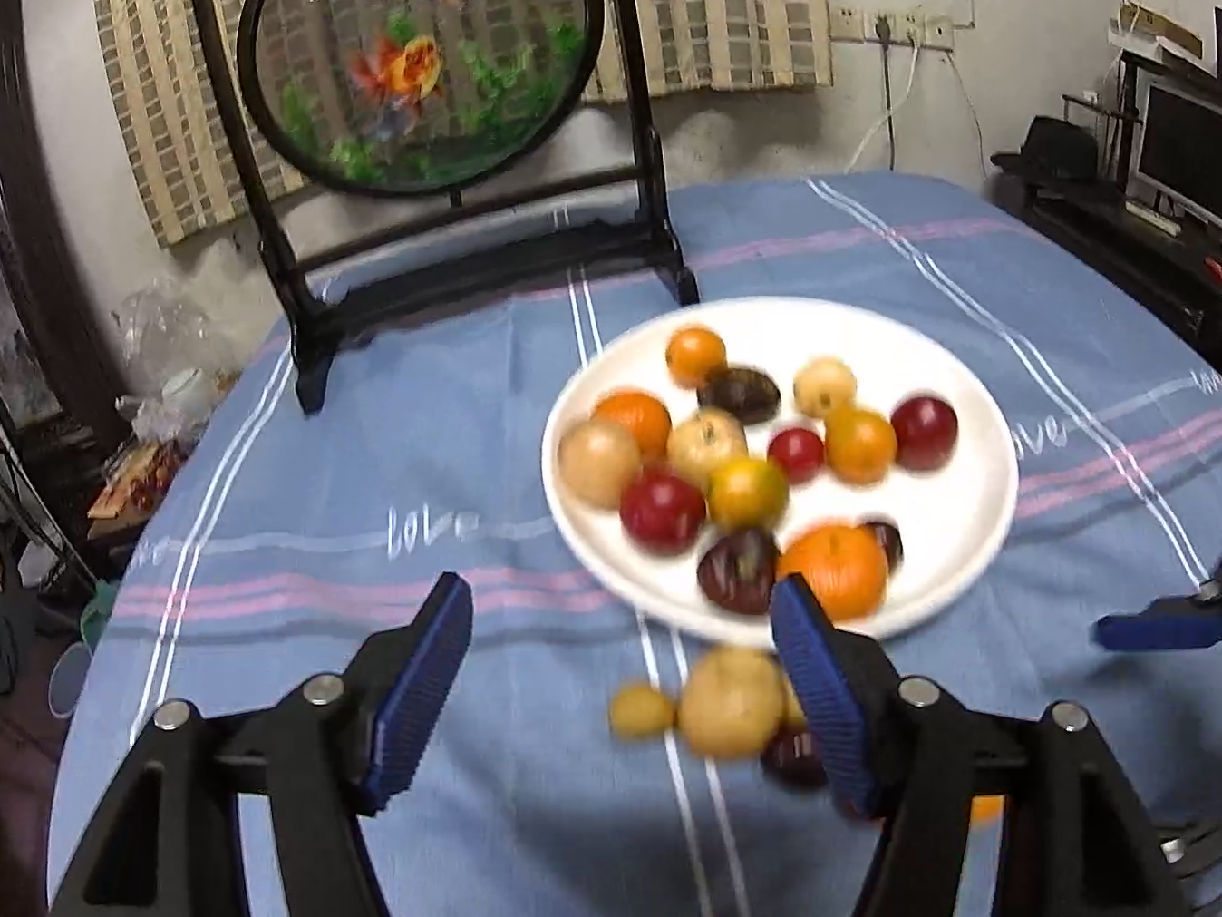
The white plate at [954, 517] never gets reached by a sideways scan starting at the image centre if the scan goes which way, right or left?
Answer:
left
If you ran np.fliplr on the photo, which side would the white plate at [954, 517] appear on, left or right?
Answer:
left
